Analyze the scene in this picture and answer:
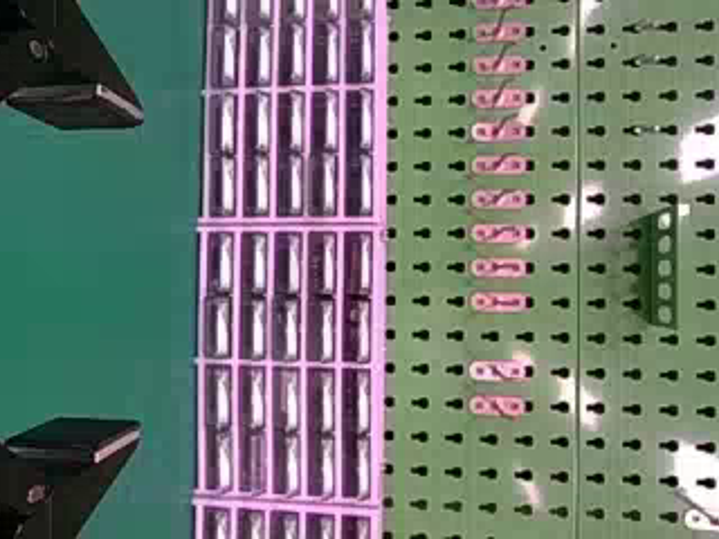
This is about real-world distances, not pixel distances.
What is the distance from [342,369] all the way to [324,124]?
11.56 inches

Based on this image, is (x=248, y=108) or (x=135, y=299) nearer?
(x=135, y=299)

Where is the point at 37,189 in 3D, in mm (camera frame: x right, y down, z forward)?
(-241, -60, 361)

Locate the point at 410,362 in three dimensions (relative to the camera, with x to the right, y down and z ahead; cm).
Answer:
(7.4, 13.7, 71.4)

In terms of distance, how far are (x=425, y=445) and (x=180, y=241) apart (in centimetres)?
44.4

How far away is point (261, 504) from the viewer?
57.4cm

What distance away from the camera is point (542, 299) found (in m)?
0.696

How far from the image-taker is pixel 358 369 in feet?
1.874

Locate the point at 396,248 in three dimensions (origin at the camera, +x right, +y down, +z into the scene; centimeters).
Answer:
(5.5, -3.2, 72.3)

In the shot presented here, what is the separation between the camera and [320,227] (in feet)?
1.904

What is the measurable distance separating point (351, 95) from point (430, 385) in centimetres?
41.5

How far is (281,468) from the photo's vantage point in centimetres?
58.5

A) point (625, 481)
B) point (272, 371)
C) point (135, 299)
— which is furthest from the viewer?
point (625, 481)

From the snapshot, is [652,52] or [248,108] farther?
[652,52]

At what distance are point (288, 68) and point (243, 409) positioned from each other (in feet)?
1.379

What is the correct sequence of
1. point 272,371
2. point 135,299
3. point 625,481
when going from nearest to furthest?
point 135,299 → point 272,371 → point 625,481

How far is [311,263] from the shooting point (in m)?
0.579

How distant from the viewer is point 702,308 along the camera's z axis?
0.673 metres

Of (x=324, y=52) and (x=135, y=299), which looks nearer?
(x=135, y=299)

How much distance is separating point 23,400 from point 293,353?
280mm

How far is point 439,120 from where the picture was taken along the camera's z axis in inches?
28.47

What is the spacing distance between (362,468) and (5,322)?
1.288ft

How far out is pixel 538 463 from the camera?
687 millimetres
